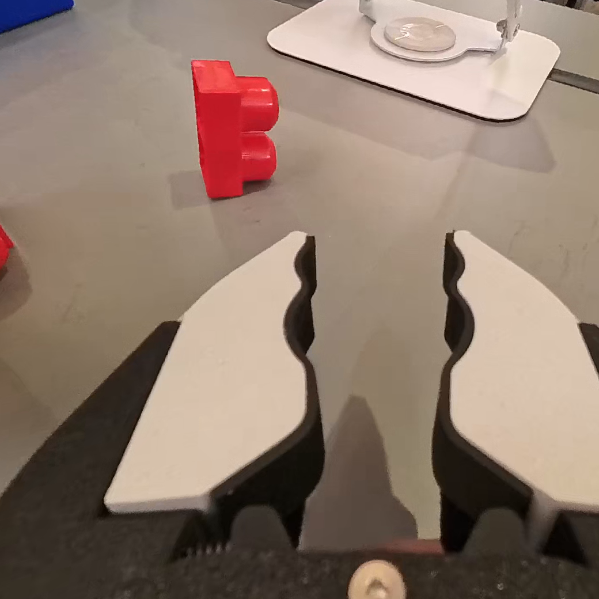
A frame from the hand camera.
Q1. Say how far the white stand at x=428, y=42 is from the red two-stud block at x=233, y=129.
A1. about 22.9 cm

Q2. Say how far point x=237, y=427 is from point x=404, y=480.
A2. about 11.6 cm

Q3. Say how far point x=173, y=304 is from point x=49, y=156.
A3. about 14.3 cm

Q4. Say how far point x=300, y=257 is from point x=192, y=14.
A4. about 40.6 cm

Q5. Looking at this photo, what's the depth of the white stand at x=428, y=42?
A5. about 36.3 cm

